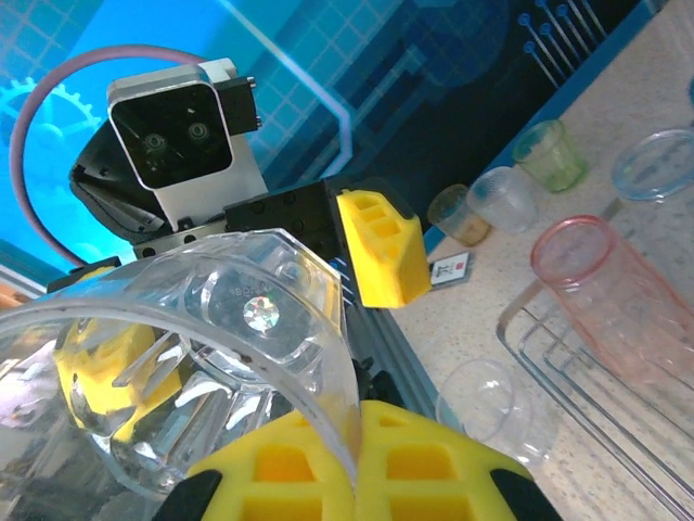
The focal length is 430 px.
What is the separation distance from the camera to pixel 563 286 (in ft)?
0.98

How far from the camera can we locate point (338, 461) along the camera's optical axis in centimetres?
6.5

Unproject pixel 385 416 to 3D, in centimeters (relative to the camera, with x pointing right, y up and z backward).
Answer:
(0.7, -2.9, -8.2)

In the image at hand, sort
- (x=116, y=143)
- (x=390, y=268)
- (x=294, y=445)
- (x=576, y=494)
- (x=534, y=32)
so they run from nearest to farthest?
(x=294, y=445) → (x=390, y=268) → (x=116, y=143) → (x=576, y=494) → (x=534, y=32)

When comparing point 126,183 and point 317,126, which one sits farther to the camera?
point 317,126

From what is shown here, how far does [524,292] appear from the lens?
0.53 m

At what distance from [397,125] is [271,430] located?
692 millimetres

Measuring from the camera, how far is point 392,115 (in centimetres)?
70.1

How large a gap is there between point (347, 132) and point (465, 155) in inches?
8.71

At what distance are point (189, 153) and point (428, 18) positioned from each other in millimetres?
605

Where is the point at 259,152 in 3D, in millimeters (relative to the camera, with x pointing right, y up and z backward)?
(-143, 180, -681)

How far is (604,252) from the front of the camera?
28.5 cm

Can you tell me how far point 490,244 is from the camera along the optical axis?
24.79 inches

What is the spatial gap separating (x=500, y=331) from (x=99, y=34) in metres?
0.66

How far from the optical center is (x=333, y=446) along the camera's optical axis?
2.68 inches

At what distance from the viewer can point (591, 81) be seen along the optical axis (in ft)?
2.21

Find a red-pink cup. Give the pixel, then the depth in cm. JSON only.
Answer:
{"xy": [607, 315], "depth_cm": 30.4}

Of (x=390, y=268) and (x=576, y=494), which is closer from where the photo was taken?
(x=390, y=268)
